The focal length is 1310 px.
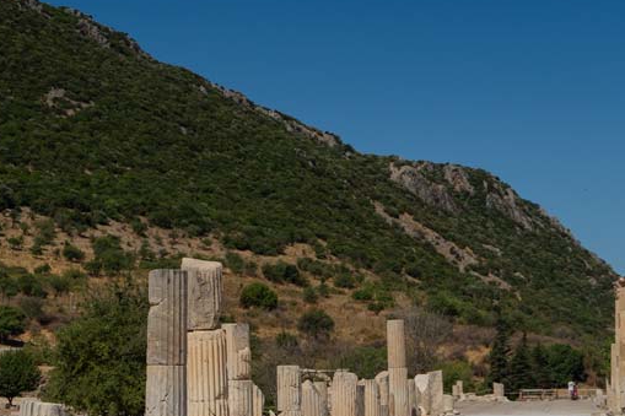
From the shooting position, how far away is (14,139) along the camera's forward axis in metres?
67.5

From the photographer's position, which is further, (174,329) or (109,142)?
(109,142)

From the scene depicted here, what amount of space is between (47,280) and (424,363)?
61.8 ft

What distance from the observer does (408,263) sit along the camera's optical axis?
78127 millimetres

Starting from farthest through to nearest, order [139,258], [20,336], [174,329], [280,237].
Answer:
[280,237]
[139,258]
[20,336]
[174,329]

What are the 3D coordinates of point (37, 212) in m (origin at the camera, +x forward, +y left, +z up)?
(61.76, 13.09, -0.19)

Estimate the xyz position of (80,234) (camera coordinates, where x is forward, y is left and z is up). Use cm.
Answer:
(6081, 1084, -123)

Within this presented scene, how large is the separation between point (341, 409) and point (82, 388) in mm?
6483

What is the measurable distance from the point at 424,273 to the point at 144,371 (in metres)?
47.3

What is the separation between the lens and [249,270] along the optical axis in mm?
64434

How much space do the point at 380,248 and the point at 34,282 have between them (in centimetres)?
2964

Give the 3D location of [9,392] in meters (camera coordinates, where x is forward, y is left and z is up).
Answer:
(40.91, 9.65, -5.87)

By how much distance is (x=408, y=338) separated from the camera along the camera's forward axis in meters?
63.6

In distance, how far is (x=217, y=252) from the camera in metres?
64.8

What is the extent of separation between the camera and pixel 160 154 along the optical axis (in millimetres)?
74633

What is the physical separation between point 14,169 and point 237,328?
4332cm

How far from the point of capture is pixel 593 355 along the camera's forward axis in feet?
235

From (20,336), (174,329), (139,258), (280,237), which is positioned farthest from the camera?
(280,237)

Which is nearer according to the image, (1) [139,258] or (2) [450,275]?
(1) [139,258]

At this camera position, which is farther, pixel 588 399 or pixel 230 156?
pixel 230 156

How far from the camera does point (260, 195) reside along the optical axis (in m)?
76.0

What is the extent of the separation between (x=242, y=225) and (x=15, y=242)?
1478cm

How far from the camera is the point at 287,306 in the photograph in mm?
62324
